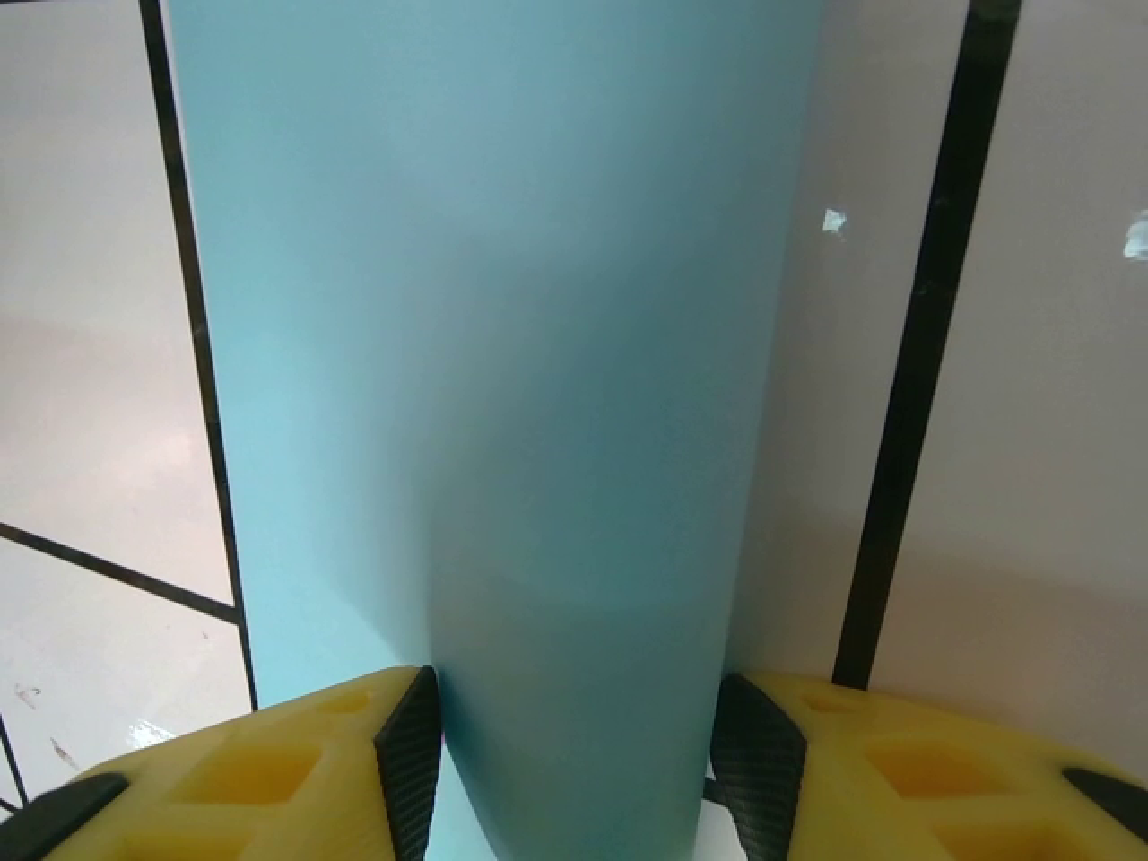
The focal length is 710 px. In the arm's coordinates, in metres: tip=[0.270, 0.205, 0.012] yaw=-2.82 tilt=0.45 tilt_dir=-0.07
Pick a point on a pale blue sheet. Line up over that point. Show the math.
Pale blue sheet: at (492, 223)
Where the gripper would land: (589, 699)
Error right in the picture: about -0.009 m
Error up in the picture: about 0.061 m
Picture right, in the arm's axes = (cos(yaw), sin(yaw)) = (cos(-2.82), sin(-2.82)) = (-0.949, -0.316)
Picture up, in the arm's axes = (-sin(yaw), cos(yaw)) = (0.316, -0.949)
Move = error right * picture right + error up * picture up = -0.009 * (-0.949, -0.316) + 0.061 * (0.316, -0.949) = (0.028, -0.055) m
New position = tip + move = (0.270, 0.205) + (0.028, -0.055) = (0.298, 0.150) m
Distance to move = sqrt(0.028^2 + (-0.055)^2) = 0.062 m
Lined up before moving (within 0.02 m)? 0.062 >= 0.02, so no
